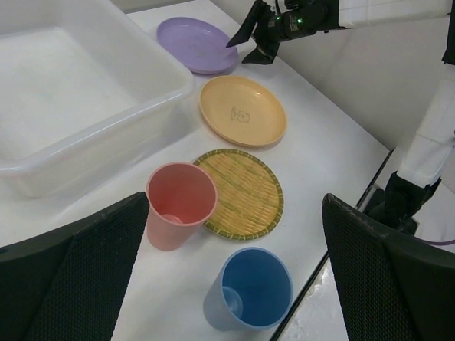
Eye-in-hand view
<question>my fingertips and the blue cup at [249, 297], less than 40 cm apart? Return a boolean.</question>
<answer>true</answer>
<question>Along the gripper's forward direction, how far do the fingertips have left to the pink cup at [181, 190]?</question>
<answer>Roughly 15 cm.</answer>
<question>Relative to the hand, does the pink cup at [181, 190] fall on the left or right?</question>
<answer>My answer: left.</answer>
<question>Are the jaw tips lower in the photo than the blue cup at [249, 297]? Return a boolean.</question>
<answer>False.</answer>
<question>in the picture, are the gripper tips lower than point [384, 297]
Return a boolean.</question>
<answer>False.</answer>
